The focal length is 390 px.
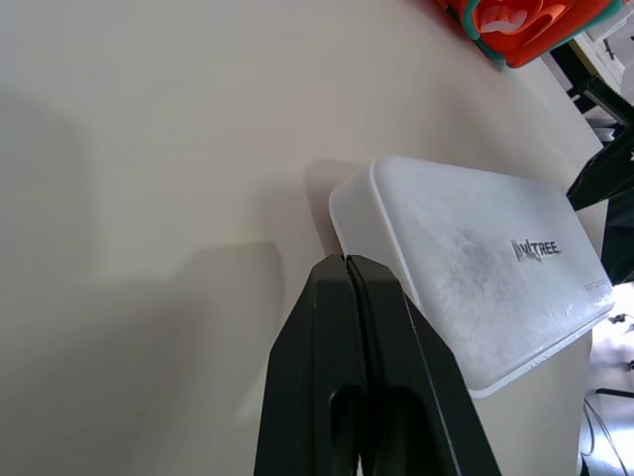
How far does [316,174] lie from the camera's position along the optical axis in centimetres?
15.3

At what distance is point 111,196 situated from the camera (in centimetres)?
10.2

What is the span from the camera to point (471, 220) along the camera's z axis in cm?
14.6

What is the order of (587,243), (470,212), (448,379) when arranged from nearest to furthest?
(448,379) < (470,212) < (587,243)

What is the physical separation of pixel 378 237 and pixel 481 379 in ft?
0.17

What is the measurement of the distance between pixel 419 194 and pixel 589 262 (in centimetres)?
13.9

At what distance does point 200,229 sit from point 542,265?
0.469 feet

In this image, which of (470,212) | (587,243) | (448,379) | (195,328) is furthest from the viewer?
(587,243)

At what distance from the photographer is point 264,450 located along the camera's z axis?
5.5 centimetres

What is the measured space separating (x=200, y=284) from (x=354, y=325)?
5.5 cm

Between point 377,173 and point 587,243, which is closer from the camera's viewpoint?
point 377,173

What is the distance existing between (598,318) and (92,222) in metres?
0.21

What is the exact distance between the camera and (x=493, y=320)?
126 millimetres

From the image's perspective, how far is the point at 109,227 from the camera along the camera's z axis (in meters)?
0.10

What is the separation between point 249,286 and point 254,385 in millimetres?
28

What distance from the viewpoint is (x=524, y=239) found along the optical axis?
0.551 feet

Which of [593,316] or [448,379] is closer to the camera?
[448,379]

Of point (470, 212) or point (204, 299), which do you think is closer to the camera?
point (204, 299)

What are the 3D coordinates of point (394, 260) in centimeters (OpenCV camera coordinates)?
(2.3, 0.6, 11.7)

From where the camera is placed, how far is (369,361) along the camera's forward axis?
6.3 centimetres

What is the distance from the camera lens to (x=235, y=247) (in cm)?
11.8

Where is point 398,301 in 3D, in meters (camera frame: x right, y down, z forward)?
(0.015, 0.011, 0.072)

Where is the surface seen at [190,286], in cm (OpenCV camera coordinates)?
(-3.4, 1.2, 10.5)
